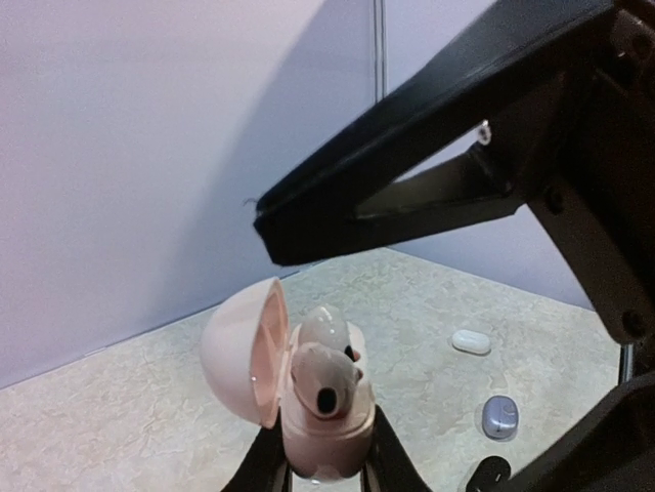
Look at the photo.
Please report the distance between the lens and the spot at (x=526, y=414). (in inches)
Roughly 14.8 in.
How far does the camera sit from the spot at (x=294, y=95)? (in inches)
Roughly 28.4 in.
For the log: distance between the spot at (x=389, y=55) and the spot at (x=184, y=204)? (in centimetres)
Roughly 67.7 cm.
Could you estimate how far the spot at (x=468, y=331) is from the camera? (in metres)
Roughly 0.532 m.
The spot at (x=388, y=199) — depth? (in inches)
Roughly 2.7 in.
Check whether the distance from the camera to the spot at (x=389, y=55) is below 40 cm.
No.
